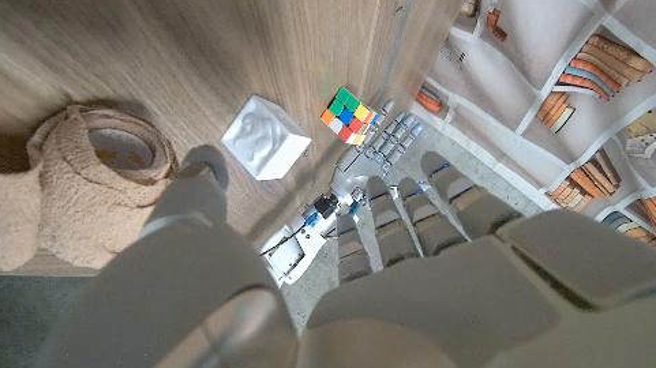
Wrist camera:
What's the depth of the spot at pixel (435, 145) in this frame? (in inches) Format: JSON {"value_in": 40.6}
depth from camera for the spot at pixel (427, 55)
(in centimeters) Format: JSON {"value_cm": 69.9}
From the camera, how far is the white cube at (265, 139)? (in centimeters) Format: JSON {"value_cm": 28.6}
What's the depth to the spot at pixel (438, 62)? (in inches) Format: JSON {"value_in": 32.0}
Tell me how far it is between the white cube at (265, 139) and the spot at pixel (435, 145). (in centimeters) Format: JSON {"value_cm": 86.8}
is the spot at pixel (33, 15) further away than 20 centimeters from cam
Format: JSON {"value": false}
